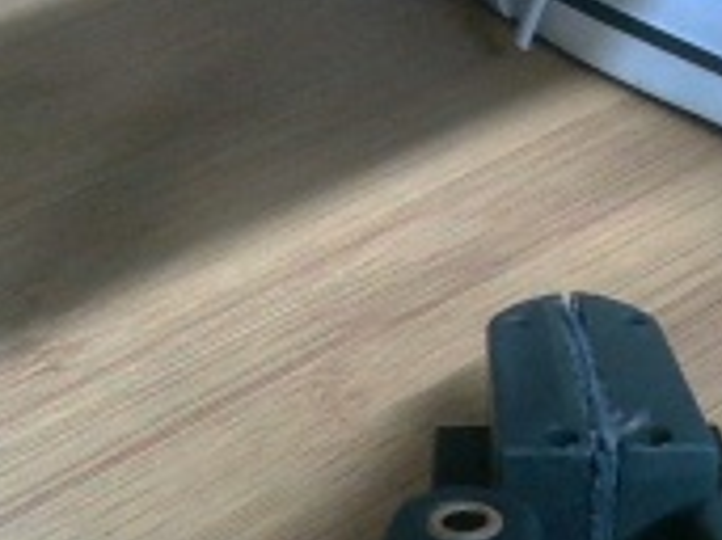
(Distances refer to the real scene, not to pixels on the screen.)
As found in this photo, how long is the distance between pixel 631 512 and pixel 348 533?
45 millimetres

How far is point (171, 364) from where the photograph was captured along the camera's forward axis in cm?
13.0

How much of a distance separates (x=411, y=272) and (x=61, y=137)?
0.07 metres

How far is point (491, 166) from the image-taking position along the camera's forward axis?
5.70 inches

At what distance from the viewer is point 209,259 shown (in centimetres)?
14.2

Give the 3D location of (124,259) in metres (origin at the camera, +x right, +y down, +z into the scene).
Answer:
(-0.035, -0.001, 0.145)

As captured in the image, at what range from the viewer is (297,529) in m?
0.11

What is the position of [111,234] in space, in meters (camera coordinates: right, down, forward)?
(-0.038, -0.005, 0.149)

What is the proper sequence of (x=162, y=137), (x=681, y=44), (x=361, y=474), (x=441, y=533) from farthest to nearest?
(x=162, y=137) > (x=681, y=44) > (x=361, y=474) > (x=441, y=533)

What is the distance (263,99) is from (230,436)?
0.07 meters

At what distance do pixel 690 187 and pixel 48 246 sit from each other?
9.9 centimetres

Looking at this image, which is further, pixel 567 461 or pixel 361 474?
pixel 361 474

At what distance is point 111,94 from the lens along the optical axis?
0.17m

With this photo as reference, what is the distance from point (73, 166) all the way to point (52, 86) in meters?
0.02

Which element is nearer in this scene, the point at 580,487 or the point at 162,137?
the point at 580,487

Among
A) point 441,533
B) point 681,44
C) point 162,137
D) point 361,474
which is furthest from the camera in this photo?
point 162,137

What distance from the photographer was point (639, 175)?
138mm

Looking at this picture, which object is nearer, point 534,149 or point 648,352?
point 648,352

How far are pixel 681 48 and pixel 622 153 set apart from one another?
0.02 m

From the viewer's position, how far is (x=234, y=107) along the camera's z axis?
165 mm

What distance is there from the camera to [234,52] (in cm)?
17.5

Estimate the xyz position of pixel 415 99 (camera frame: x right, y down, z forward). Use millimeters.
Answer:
(10, -29, 158)

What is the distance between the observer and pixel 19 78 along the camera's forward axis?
0.18 meters
